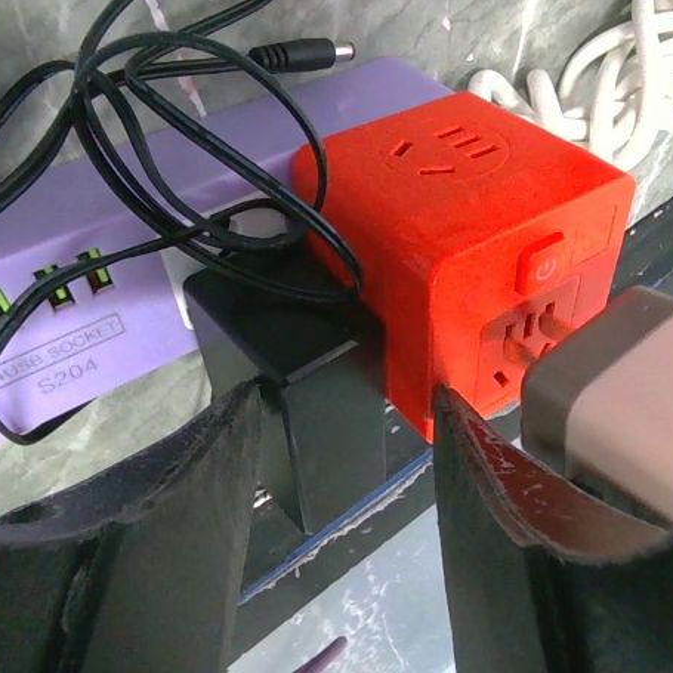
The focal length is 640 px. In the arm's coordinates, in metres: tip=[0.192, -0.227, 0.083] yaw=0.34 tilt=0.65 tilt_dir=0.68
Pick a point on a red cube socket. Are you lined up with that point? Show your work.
Red cube socket: pixel (477, 207)
Where the gripper would land, going straight down: (343, 394)
Error right in the picture ≈ 0.031 m
Error up in the picture ≈ 0.042 m
Picture right, in the arm's axes = (cos(yaw), sin(yaw)) = (cos(0.34), sin(0.34)) = (0.943, 0.333)
Picture up, in the arm's axes = (-sin(yaw), cos(yaw)) = (-0.333, 0.943)
Move = error right × picture right + error up × picture up = 0.031 × (0.943, 0.333) + 0.042 × (-0.333, 0.943) = (0.015, 0.050) m
Goal = tip + move = (0.192, -0.227) + (0.015, 0.050) = (0.207, -0.177) m
Distance to move = √(0.015² + 0.050²) = 0.052 m
Lined up (within 0.02 m)? 0.052 ≥ 0.02, so no
